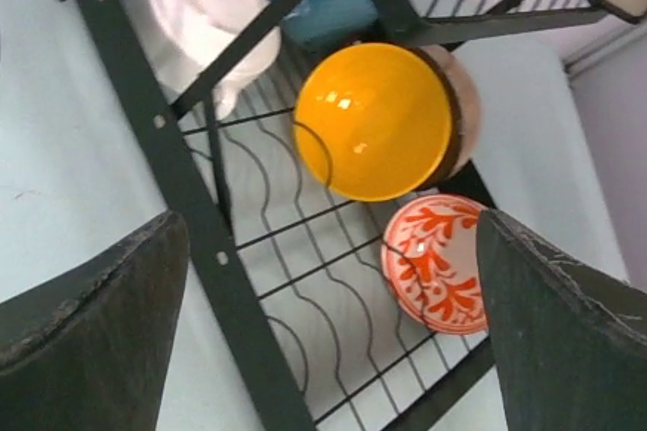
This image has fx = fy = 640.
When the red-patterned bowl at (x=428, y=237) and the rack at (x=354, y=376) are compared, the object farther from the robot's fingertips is the red-patterned bowl.
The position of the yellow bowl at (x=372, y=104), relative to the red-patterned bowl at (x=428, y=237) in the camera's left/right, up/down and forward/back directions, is 4.9 cm to the left, 11.1 cm up and 1.8 cm back.
